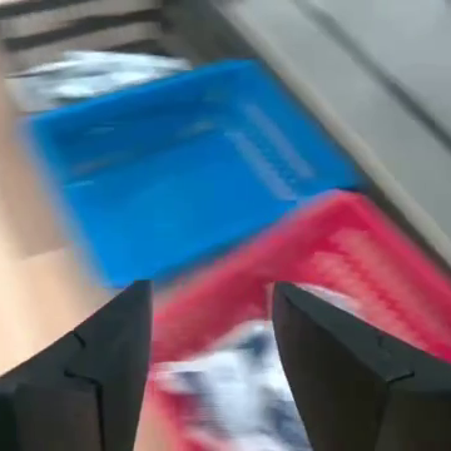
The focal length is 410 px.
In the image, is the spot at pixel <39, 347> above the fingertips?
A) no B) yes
A
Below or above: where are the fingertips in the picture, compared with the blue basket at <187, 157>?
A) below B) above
A
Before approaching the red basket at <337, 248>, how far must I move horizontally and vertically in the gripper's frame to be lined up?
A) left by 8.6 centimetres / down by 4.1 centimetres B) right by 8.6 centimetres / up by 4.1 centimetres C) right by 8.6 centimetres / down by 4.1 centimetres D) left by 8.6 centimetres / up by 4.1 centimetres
C
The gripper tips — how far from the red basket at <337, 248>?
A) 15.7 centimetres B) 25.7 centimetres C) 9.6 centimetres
A
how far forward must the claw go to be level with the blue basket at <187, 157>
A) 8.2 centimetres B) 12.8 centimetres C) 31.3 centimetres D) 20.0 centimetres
D
